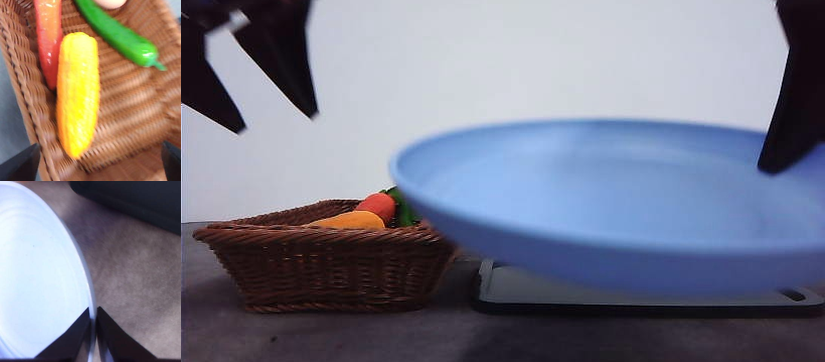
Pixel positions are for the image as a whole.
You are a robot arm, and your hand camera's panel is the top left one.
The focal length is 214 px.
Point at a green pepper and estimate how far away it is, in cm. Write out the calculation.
Pixel: (112, 28)
Edge pixels: (105, 40), (120, 23)
Size in pixels = sqrt((120 - 105)**2 + (40 - 23)**2) = 23 px
True size ~ 2.9 cm
Distance from the camera = focal length * true size / size in pixels = 214 * 2.9 / 23 = 27.0 cm
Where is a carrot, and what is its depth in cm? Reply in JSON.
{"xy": [46, 25], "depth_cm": 24.8}
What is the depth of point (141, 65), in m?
0.27
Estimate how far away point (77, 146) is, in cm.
21.6
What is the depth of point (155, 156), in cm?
23.5
